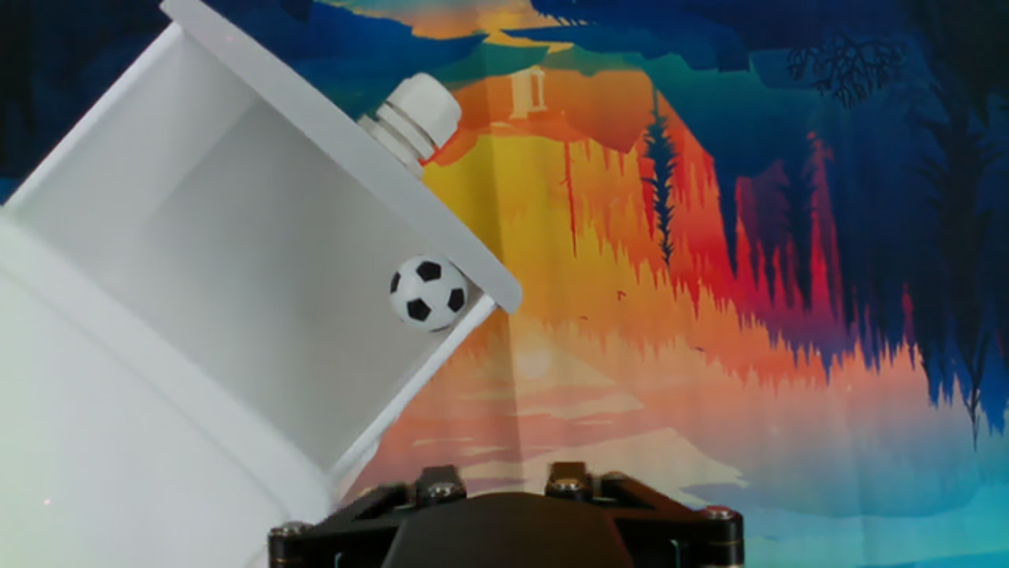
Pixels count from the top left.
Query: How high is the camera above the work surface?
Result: 19.5in.
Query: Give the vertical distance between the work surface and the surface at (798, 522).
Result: 0.0in.
